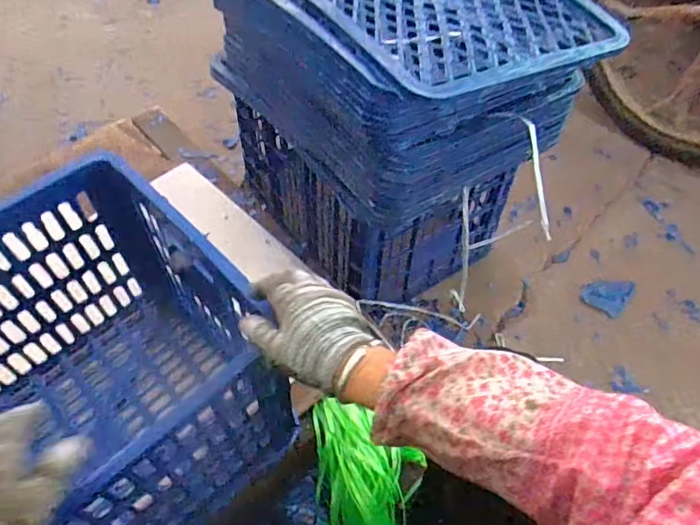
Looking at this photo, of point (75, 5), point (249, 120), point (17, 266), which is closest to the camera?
point (17, 266)

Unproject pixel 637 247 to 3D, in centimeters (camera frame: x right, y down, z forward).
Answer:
(61.6, -3.1, 113.7)

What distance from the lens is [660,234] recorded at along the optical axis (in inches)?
44.34

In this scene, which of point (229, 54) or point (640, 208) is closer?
point (229, 54)

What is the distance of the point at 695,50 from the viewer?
1.274m

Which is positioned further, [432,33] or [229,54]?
[229,54]

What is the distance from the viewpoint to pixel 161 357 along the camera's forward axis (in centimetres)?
77.5

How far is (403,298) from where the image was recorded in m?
0.986

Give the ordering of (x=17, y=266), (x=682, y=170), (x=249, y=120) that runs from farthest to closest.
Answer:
(x=682, y=170)
(x=249, y=120)
(x=17, y=266)

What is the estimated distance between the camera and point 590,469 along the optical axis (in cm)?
29.7

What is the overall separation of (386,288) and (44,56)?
1433mm

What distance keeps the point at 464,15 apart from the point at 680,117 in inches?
34.52

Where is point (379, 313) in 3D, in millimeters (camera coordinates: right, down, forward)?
(54, 100, 999)

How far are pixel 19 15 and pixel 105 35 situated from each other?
417mm

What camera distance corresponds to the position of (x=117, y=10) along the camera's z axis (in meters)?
1.793

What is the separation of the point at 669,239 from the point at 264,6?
3.084ft

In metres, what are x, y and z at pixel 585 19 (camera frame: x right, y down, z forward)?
(0.333, -0.345, 0.752)

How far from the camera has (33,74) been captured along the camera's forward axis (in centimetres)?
154.1

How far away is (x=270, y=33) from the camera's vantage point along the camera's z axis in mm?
741

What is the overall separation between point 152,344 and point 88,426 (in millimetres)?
145

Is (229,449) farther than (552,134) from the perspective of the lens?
No

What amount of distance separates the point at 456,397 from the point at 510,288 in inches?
29.57

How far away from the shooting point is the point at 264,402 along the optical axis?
70.9 cm
